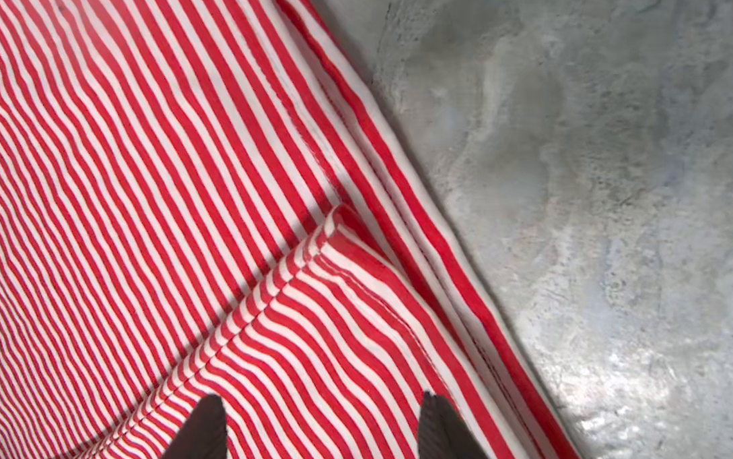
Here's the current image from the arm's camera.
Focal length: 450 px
Q1. Could you tell me how far apart the spot at (283, 27) and the spot at (723, 160) really are (mm)? Answer in a sentence.
A1. The distance is about 119 mm.

Q2. Give the depth of the spot at (409, 439) relative to the camera. [mm] Tell me briefly.
A2. Around 169 mm.

Q3. How much distance lies between the spot at (451, 273) and the spot at (591, 331), point to point (mm)? Tell me briefly.
A3. Approximately 39 mm.

Q4. For the spot at (723, 160) and the spot at (551, 362), whose distance to the camera is larger? Answer in a sentence.
A4. The spot at (551, 362) is more distant.

